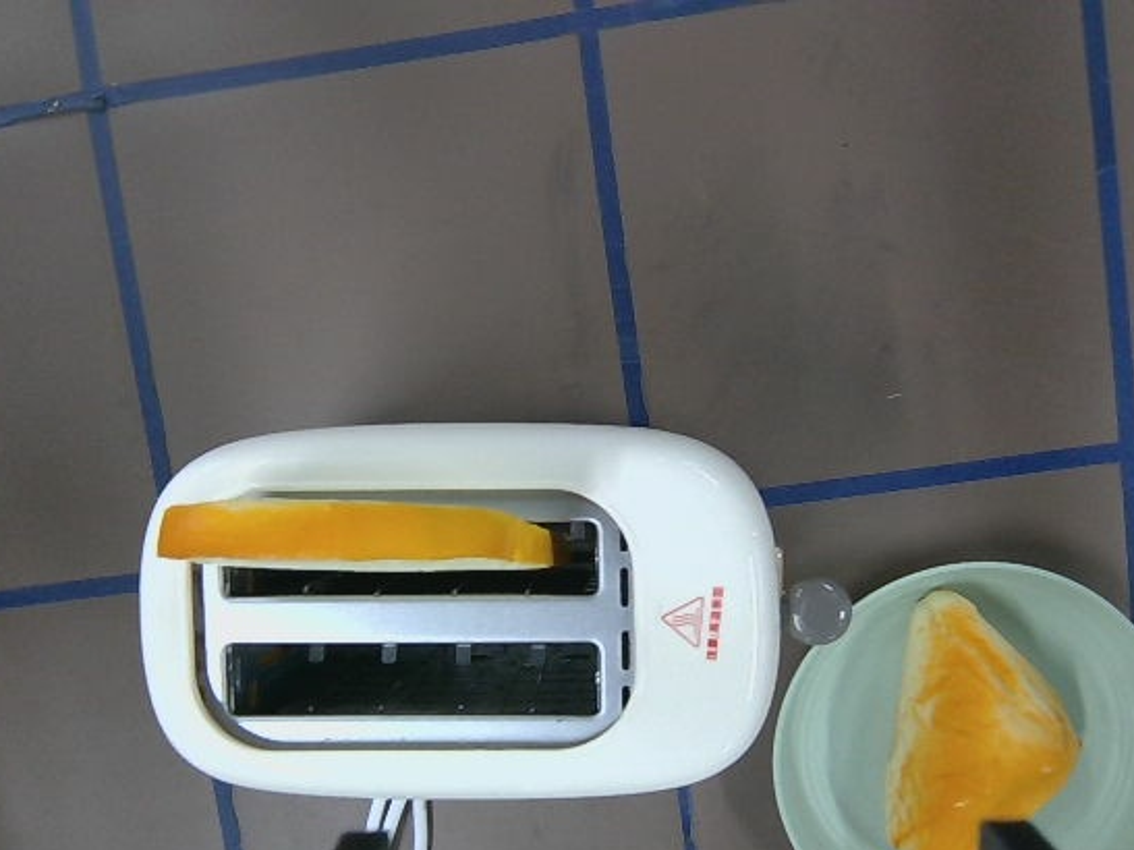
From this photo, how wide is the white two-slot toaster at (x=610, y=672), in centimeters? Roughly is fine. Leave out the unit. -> 13
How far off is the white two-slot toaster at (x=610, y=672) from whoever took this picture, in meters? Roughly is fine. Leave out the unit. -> 0.33
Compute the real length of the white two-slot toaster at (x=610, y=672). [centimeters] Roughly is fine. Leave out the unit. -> 22
